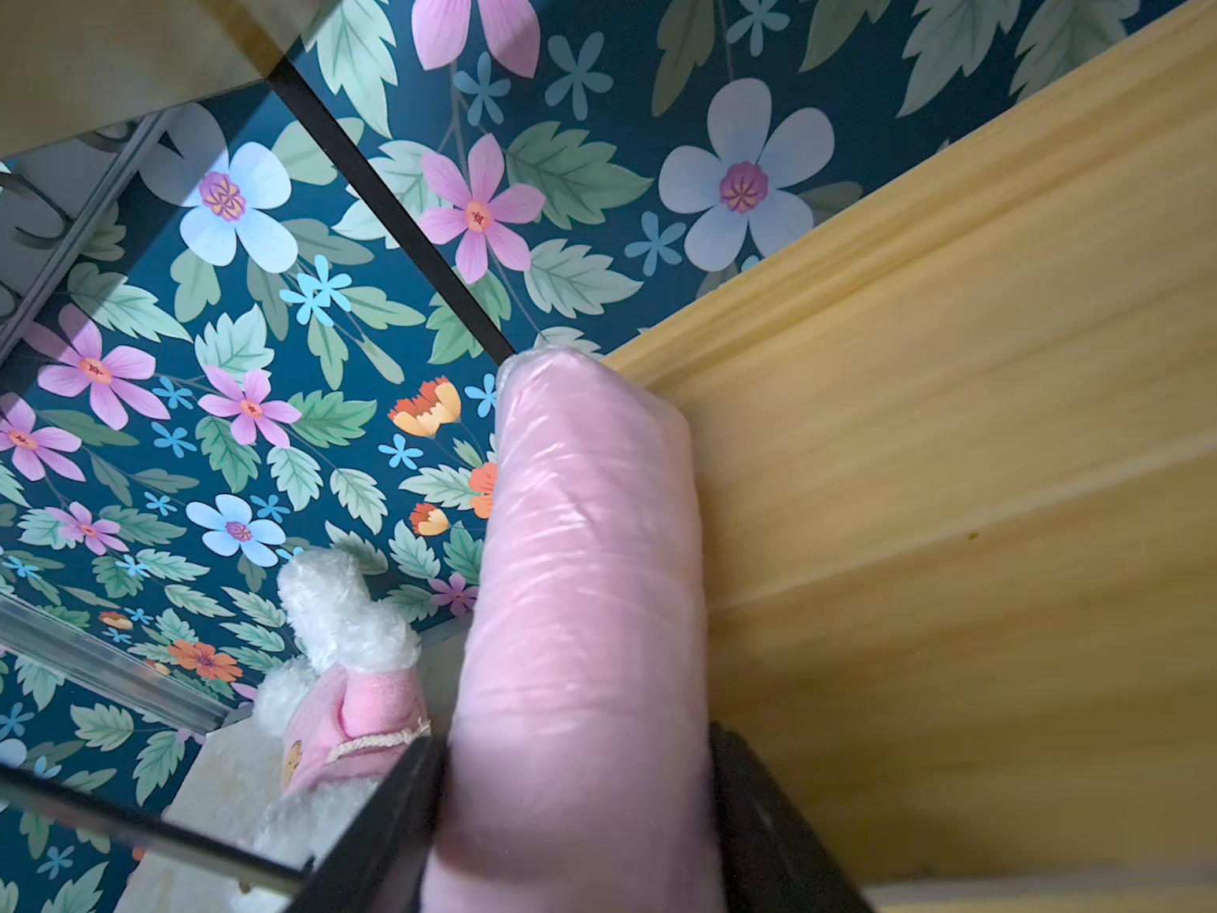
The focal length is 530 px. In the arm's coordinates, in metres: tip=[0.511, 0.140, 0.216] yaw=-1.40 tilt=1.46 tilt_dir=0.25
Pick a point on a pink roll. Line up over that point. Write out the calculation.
Pink roll: pixel (575, 851)
Going straight down, the gripper lands at: (589, 765)
Offset right in the image ~ 0.003 m
Offset up in the image ~ -0.016 m
Image right, in the arm's axes = (cos(yaw), sin(yaw)) = (cos(-1.40), sin(-1.40)) = (0.170, -0.985)
Image up, in the arm's axes = (-sin(yaw), cos(yaw)) = (0.985, 0.170)
Move = offset right * image right + offset up * image up = 0.003 * (0.170, -0.985) + (-0.016) * (0.985, 0.170) = (-0.015, -0.006) m
Goal = tip + move = (0.511, 0.140) + (-0.015, -0.006) = (0.496, 0.134) m
Length of the move = sqrt((-0.015)**2 + (-0.006)**2) = 0.016 m
Lined up before the move (within 0.02 m)? 0.016 < 0.02, so yes
